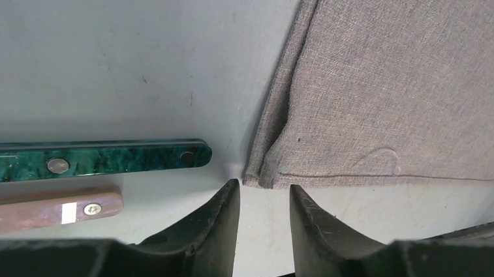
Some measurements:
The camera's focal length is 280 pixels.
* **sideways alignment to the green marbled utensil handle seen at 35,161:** Left 0.079 m.
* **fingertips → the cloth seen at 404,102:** 0.119 m.
